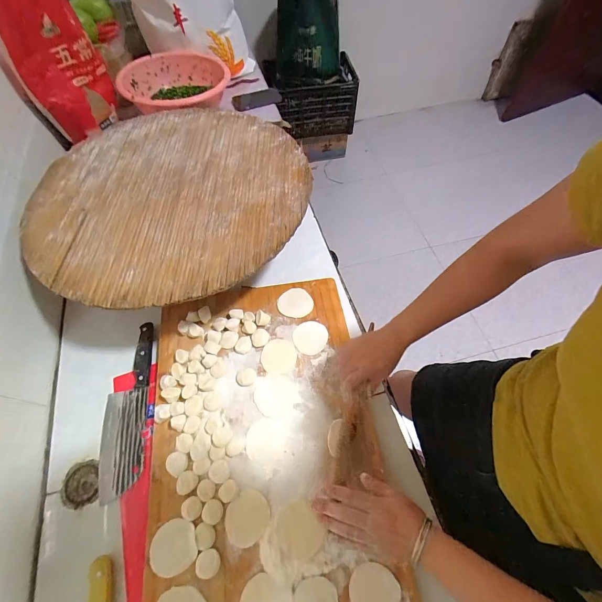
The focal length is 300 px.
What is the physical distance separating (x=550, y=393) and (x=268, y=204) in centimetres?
50.5

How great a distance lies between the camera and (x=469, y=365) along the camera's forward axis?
57.6cm

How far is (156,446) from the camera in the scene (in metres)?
0.500

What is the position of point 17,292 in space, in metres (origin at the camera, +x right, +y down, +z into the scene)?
(-0.525, -0.016, 0.554)

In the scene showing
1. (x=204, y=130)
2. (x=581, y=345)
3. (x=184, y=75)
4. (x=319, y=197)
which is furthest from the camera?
(x=319, y=197)

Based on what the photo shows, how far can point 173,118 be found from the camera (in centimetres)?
72.1

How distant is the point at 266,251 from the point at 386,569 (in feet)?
1.658

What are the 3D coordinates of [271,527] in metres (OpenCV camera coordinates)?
(-0.044, 0.336, 0.443)

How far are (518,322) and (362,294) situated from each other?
2.431 feet

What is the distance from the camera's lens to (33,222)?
547mm

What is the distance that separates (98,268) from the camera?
1.653 ft

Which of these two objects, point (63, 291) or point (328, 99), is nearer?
point (63, 291)

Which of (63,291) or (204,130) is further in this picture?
(204,130)

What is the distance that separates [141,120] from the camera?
28.17 inches

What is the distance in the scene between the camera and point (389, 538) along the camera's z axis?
1.263 ft

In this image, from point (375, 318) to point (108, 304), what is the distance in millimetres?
1250

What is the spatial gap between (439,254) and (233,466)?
1.483 meters

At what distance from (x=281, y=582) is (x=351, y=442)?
204mm

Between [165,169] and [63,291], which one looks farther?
[165,169]

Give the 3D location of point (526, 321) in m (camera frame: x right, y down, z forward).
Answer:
(1.065, 0.095, 1.410)

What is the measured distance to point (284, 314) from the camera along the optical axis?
0.616 metres

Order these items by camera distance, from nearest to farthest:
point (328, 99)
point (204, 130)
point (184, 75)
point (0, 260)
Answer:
1. point (0, 260)
2. point (204, 130)
3. point (184, 75)
4. point (328, 99)

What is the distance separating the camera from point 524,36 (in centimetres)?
187.2
